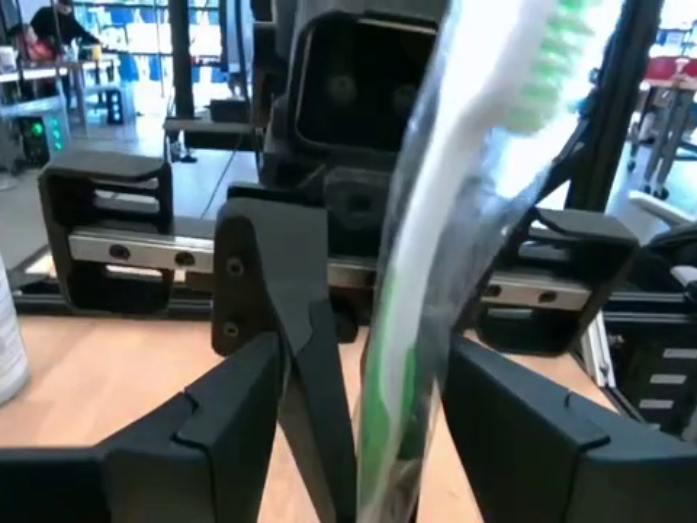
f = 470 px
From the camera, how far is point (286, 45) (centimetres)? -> 18.8 cm.
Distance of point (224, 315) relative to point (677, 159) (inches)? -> 186.7 in.
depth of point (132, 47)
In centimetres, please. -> 460.9 cm.
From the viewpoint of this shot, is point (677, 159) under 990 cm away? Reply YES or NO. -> YES.
